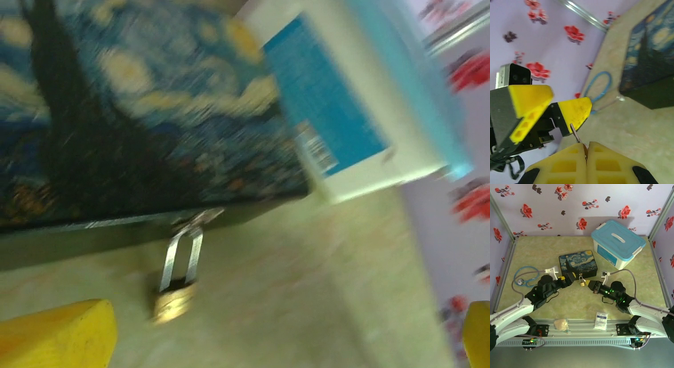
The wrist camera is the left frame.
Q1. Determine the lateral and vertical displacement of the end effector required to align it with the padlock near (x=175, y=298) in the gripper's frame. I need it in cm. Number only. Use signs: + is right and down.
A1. -7.9, +11.3

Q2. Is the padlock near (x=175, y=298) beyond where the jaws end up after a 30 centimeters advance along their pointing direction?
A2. no

